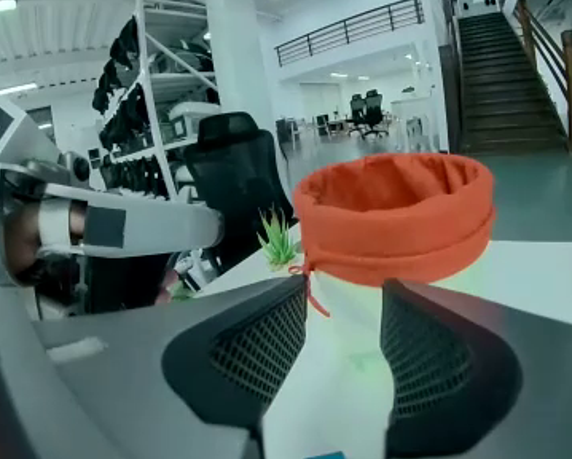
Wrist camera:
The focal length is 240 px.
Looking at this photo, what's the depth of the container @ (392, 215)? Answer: about 135mm
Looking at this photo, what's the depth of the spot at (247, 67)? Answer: about 1328mm
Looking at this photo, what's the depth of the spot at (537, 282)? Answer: about 215mm
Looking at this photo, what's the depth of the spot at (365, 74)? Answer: about 4624mm
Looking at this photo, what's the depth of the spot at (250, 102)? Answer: about 1403mm
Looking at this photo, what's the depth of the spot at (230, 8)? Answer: about 1134mm
